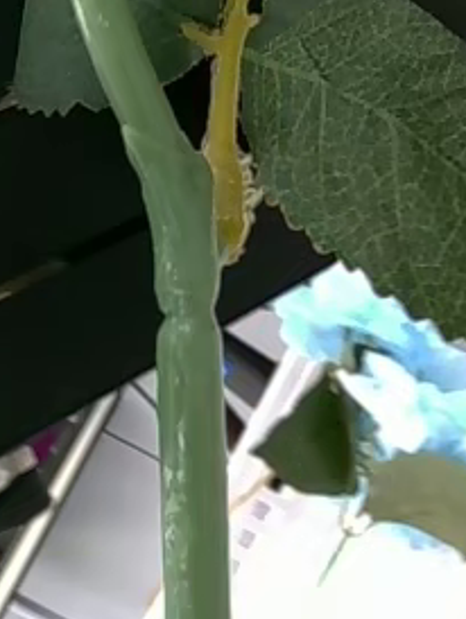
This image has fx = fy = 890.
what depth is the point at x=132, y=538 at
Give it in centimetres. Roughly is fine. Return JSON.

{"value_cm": 229}

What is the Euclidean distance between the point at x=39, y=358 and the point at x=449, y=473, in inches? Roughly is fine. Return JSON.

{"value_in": 16}

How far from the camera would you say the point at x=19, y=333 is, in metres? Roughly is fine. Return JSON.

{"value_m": 0.12}

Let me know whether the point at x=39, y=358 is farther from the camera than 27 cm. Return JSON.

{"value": false}

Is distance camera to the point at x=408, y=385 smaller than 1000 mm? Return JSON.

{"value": true}

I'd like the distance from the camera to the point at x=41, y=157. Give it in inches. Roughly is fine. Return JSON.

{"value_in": 5}

